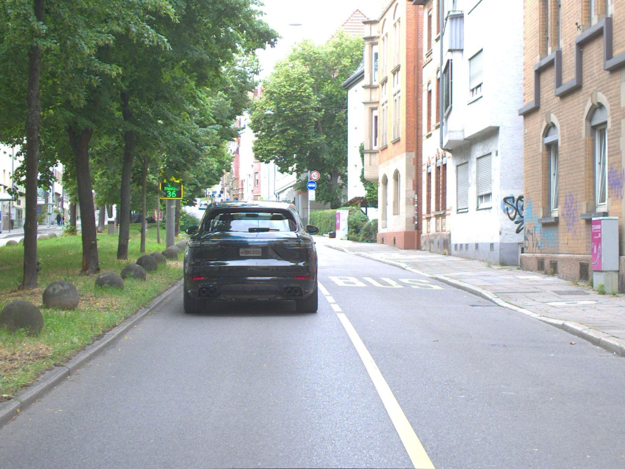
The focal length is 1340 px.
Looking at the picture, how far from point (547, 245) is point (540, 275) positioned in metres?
2.10

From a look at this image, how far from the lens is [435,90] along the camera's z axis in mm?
56806

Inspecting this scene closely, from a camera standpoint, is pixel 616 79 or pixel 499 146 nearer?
pixel 616 79

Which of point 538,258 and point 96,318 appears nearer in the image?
point 96,318

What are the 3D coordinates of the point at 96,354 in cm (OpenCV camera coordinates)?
(-218, 121, 1350)

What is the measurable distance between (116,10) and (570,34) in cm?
1162

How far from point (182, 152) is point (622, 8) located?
19459 mm

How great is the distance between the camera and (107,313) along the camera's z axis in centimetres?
1764

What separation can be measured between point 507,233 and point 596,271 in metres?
10.1

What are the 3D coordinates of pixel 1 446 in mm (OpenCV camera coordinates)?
(-2029, 1375, 8729)

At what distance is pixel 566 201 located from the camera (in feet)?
103

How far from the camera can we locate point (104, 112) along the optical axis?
26.6 m

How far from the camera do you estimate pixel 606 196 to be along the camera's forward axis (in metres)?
27.1

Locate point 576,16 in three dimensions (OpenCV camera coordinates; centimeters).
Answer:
(575, -472, 2916)

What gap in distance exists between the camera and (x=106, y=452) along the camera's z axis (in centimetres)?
843

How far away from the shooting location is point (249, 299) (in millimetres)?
18734

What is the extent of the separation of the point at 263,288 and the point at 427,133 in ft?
128

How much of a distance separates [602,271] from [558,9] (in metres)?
8.00

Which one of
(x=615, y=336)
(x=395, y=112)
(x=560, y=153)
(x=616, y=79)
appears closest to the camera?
(x=615, y=336)

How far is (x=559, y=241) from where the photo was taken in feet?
101

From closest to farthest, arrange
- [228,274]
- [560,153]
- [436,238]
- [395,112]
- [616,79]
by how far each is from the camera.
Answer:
[228,274] → [616,79] → [560,153] → [436,238] → [395,112]

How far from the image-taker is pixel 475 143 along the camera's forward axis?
42.0 meters

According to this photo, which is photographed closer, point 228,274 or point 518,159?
point 228,274
